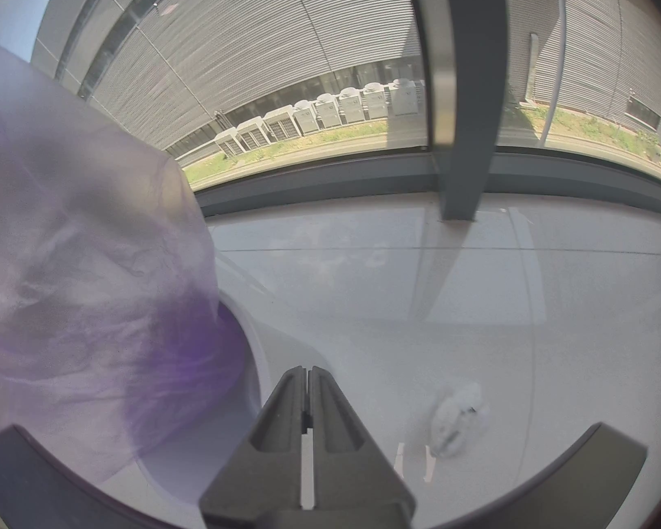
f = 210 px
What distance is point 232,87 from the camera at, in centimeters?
33.6 cm.
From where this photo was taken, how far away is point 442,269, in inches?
14.3 in.
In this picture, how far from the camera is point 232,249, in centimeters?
54.1 cm.
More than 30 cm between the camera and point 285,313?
Yes.
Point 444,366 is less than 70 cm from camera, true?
Yes.
